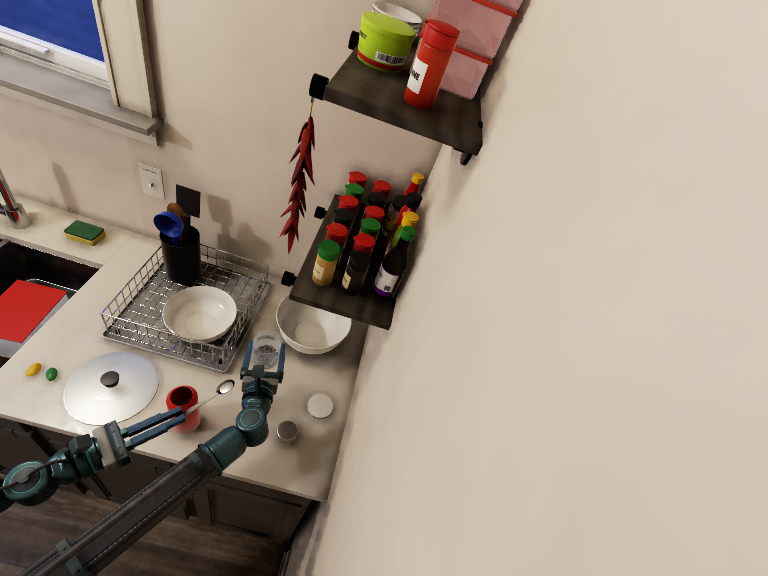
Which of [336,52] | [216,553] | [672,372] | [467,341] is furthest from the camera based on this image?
[216,553]

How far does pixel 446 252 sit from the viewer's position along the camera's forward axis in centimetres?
57.7

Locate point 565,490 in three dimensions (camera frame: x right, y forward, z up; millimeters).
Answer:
(85, 183, -95)

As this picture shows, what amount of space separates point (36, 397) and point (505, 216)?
1.198 m

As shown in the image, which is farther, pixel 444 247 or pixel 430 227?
pixel 430 227

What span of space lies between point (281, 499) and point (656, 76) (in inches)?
49.98

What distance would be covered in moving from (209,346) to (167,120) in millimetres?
651

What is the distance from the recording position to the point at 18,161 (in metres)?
1.254

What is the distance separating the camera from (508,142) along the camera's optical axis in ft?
1.466

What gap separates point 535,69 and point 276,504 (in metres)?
1.278

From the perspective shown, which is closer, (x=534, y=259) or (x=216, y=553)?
(x=534, y=259)

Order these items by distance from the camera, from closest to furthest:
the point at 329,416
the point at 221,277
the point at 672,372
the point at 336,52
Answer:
the point at 672,372 → the point at 336,52 → the point at 329,416 → the point at 221,277

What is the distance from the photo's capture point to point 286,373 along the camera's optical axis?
1207mm

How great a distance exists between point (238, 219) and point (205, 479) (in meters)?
0.804

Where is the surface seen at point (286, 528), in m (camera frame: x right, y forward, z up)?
(-0.346, 1.388, -0.853)

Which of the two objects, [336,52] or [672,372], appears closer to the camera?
[672,372]

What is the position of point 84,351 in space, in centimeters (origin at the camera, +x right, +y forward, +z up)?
(-82.6, 107.9, -17.5)

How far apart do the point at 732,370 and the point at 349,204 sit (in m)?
0.888

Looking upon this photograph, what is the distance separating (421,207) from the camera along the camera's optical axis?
1.021 meters

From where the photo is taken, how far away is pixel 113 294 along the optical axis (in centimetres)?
121.6

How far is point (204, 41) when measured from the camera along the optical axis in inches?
36.16

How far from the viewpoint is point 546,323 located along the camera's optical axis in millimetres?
245

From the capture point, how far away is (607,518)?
15.5 cm
